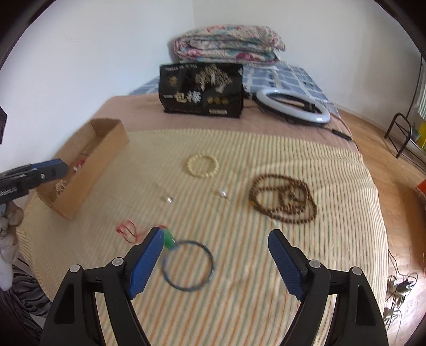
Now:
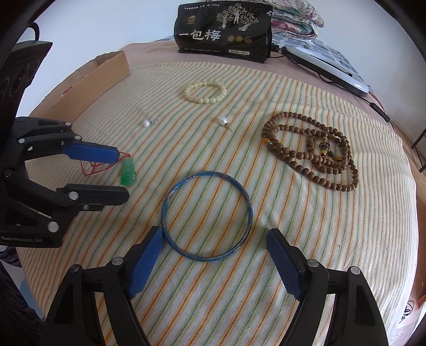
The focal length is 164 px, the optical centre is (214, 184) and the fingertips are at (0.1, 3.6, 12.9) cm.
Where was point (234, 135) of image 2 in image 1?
[231, 202]
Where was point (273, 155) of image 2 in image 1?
[258, 211]
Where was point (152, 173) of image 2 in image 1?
[186, 237]
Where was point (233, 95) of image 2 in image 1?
[224, 166]
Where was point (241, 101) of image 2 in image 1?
[231, 171]
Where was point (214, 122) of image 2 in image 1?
[217, 194]
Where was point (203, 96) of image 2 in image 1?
[202, 170]
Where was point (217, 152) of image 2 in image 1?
[223, 217]
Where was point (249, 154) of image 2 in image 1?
[244, 214]
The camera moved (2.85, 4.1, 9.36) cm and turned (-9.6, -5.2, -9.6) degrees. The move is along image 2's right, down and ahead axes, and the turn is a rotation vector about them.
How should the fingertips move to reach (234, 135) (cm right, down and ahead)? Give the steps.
In image 1: (231, 202)
Lens distortion: too large to triangulate
Depth ≈ 15.6 cm
Right of the camera ≈ 1.9 cm
Down from the camera ≈ -4.9 cm
From the fingertips = (right, down, depth) - fingertips = (1.9, -4.9, 15.6) - (0.1, 3.6, 12.9) = (1.8, -8.5, 2.7) cm
Between the fingers? no
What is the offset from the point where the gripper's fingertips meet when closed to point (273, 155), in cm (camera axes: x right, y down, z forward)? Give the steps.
In image 1: (258, 211)
Lens distortion: too large to triangulate
Depth ≈ 14.3 cm
Right of the camera ≈ 5.5 cm
Down from the camera ≈ -2.7 cm
From the fingertips = (right, down, depth) - fingertips = (5.5, -2.7, 14.3) - (0.1, 3.6, 12.9) = (5.4, -6.3, 1.4) cm
Between the fingers? no
